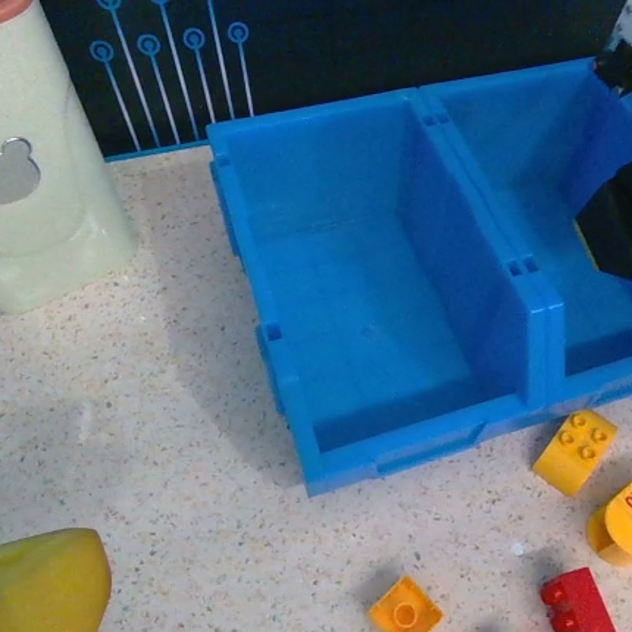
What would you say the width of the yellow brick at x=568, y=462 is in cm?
roughly 3.2 cm
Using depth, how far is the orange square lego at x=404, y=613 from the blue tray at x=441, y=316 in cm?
roughly 21.5 cm
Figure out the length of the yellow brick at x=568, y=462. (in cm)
roughly 5.8 cm
